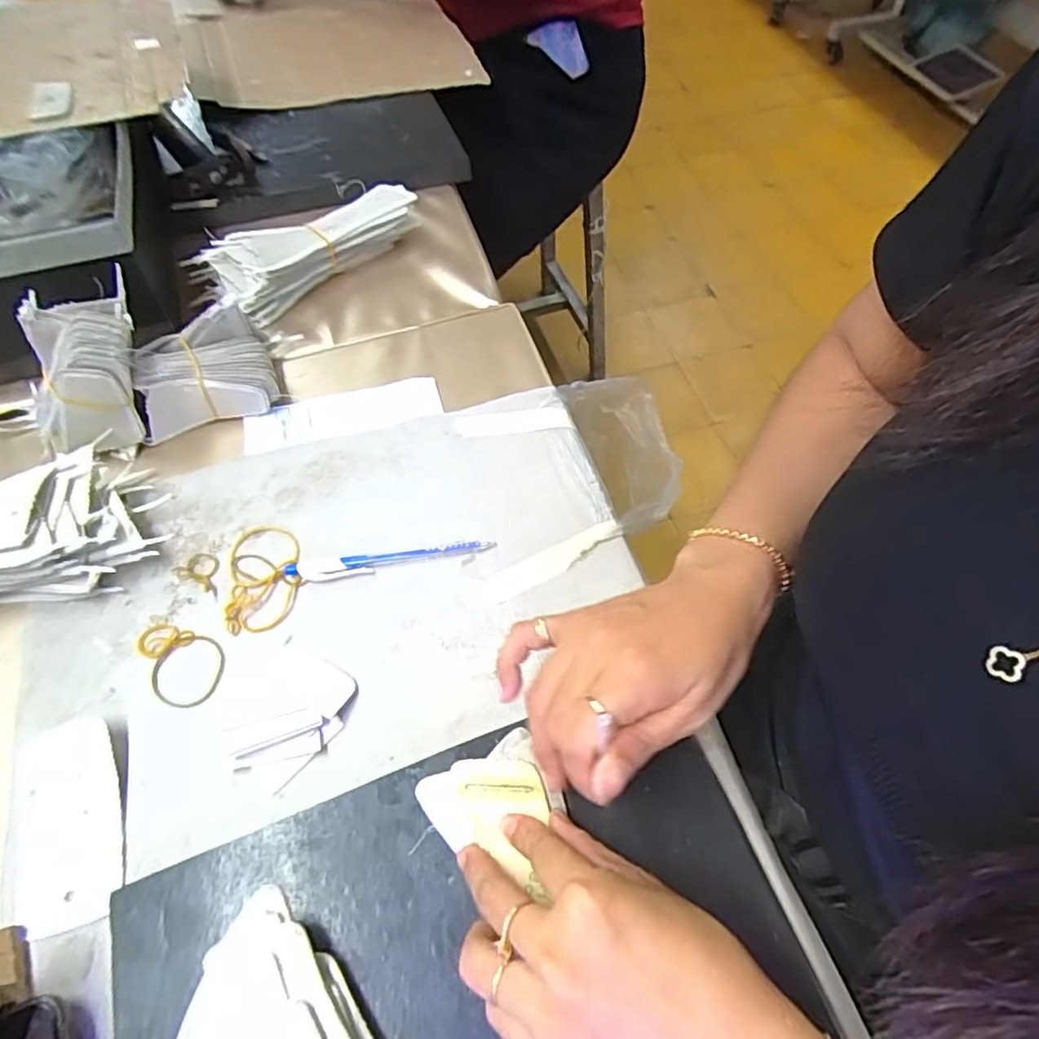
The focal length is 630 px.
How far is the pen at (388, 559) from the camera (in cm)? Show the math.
Opposite edges: (282, 572), (494, 546)
True size across the line of sight ≈ 14.3 cm
Size in pixels = √((494 − 282)² + (572 − 546)²) = 214 px
Distance = focal length × true size / size in pixels = 630 × 14.3 / 214 = 42.1 cm
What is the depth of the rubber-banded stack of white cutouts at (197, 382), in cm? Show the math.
Opposite edges: (134, 389), (269, 350)
True size across the line of sight ≈ 10.6 cm
Size in pixels = √((269 − 134)² + (389 − 350)²) = 141 px
Distance = focal length × true size / size in pixels = 630 × 10.6 / 141 = 47.4 cm
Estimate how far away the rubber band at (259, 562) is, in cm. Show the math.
Opposite edges: (228, 556), (300, 556)
True size across the line of sight ≈ 4.9 cm
Size in pixels = 300 − 228 = 72 px
Distance = focal length × true size / size in pixels = 630 × 4.9 / 72 = 42.9 cm
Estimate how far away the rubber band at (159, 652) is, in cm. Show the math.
Opposite edges: (139, 654), (225, 654)
True size across the line of sight ≈ 5.3 cm
Size in pixels = 225 − 139 = 86 px
Distance = focal length × true size / size in pixels = 630 × 5.3 / 86 = 38.8 cm
